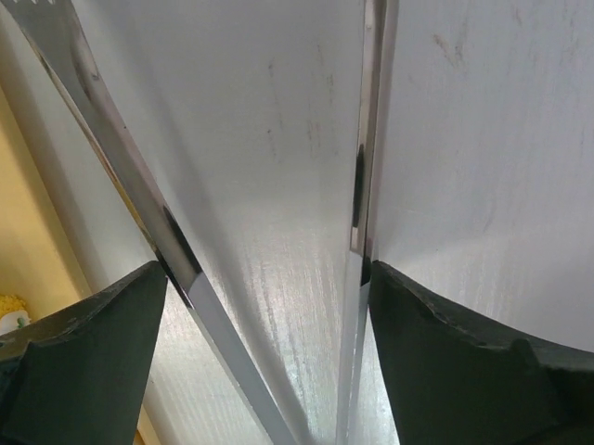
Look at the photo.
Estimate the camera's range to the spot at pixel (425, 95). 0.12 metres.
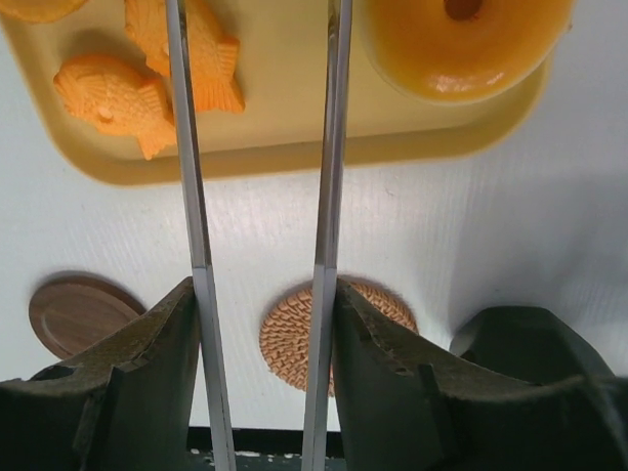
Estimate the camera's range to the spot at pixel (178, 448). 0.10 metres.
